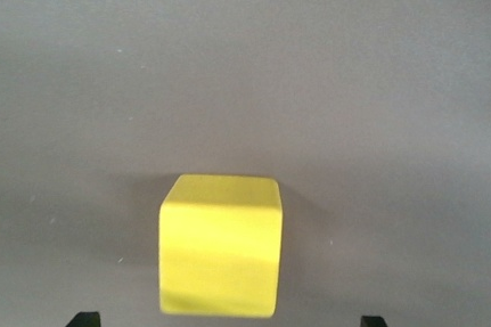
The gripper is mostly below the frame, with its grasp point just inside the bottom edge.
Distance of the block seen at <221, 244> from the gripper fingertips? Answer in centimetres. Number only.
3.2
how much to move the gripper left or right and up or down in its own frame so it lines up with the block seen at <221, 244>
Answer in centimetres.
left: 0.6, up: 2.6
